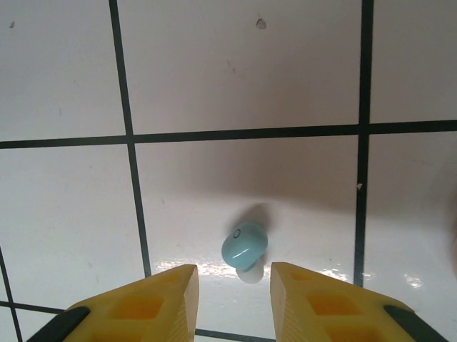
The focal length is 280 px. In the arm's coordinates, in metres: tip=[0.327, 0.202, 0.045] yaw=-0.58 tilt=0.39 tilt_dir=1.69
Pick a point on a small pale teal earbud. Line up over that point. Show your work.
Small pale teal earbud: pixel (245, 246)
Going straight down, the gripper lands at: (247, 250)
Error right in the picture: about -0.001 m
Error up in the picture: about 0.002 m
Picture right, in the arm's axes = (cos(yaw), sin(yaw)) = (cos(-0.58), sin(-0.58)) = (0.836, -0.548)
Picture up, in the arm's axes = (-sin(yaw), cos(yaw)) = (0.548, 0.836)
Move = error right * picture right + error up * picture up = -0.001 * (0.836, -0.548) + 0.002 * (0.548, 0.836) = (0.000, 0.002) m
Goal = tip + move = (0.327, 0.202) + (0.000, 0.002) = (0.327, 0.204) m
Distance to move = sqrt(0.000^2 + 0.002^2) = 0.002 m
Lined up before moving (within 0.02 m)? 0.002 < 0.02, so yes
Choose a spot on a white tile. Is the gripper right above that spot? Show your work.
White tile: pixel (205, 70)
Going straight down, the gripper lands at: (247, 250)
Error right in the picture: about -0.019 m
Error up in the picture: about 0.073 m
Picture right, in the arm's axes = (cos(yaw), sin(yaw)) = (cos(-0.58), sin(-0.58)) = (0.836, -0.548)
Picture up, in the arm's axes = (-sin(yaw), cos(yaw)) = (0.548, 0.836)
Move = error right * picture right + error up * picture up = -0.019 * (0.836, -0.548) + 0.073 * (0.548, 0.836) = (0.024, 0.071) m
Goal = tip + move = (0.327, 0.202) + (0.024, 0.071) = (0.351, 0.273) m
Distance to move = sqrt(0.024^2 + 0.071^2) = 0.075 m
Lined up (within 0.02 m)? 0.075 >= 0.02, so no
